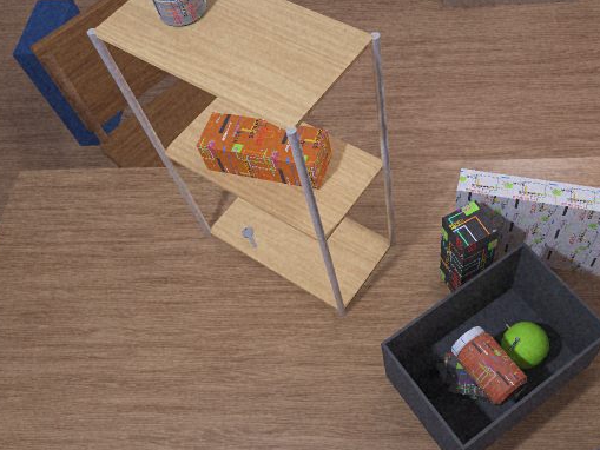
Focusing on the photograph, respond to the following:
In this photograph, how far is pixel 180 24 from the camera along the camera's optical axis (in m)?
0.85

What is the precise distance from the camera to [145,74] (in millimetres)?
1967

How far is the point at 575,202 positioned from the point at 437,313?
0.966 ft

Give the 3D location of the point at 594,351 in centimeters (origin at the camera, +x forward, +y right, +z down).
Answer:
(96.1, 47.3, 20.4)

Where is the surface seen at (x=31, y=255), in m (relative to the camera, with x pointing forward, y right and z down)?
(1.394, -0.569, 0.064)

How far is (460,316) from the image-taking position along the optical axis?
1099mm

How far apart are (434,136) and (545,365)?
1.44m

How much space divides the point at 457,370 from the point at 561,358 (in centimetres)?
19.1

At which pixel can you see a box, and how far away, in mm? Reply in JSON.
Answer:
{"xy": [466, 244], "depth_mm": 988}

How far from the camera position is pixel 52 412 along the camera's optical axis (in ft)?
3.93

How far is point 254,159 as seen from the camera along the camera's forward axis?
1.00 m

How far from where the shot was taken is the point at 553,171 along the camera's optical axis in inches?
50.34

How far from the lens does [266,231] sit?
131.5cm

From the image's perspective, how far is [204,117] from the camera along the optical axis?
1.14m

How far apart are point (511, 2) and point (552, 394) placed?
2.14 metres
